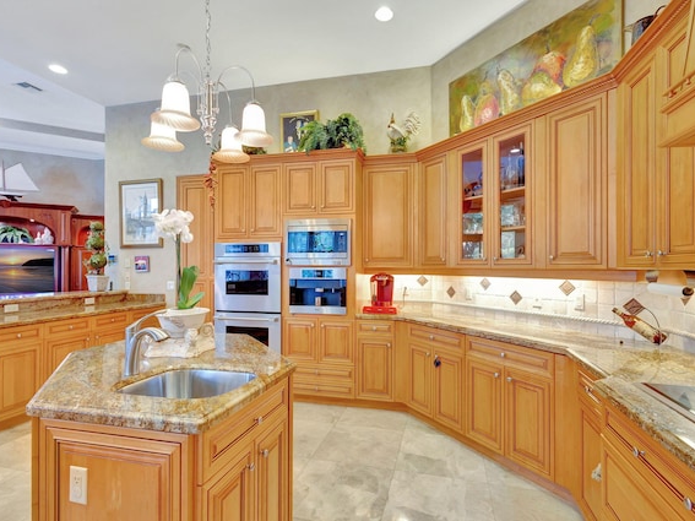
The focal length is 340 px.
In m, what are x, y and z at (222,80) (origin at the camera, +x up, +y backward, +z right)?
(2.18, -4.14, -1.51)

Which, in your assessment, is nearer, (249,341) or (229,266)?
(249,341)

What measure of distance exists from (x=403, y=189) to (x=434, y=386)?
1.93m

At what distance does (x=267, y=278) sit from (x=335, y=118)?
6.70ft

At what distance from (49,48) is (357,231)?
141 inches

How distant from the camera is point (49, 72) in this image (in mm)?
3920

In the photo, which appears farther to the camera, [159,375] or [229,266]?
[229,266]

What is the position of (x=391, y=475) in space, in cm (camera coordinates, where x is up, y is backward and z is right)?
(-147, -230, 31)

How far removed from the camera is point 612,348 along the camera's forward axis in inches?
77.4

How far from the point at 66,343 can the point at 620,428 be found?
175 inches

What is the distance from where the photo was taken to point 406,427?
2995 millimetres

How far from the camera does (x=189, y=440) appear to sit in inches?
42.1

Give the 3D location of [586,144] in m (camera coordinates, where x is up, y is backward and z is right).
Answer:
(0.76, -2.16, 1.56)

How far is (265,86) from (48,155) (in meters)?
5.62

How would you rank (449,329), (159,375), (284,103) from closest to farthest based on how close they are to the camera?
1. (159,375)
2. (449,329)
3. (284,103)

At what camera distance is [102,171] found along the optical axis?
7.41 meters

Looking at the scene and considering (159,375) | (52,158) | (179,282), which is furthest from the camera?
(52,158)

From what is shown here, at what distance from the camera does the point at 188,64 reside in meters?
3.75

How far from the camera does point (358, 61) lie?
144 inches

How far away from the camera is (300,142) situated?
378cm

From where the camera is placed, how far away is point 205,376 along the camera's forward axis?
1626 millimetres

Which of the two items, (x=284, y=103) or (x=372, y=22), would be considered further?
(x=284, y=103)

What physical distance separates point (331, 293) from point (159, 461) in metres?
2.46
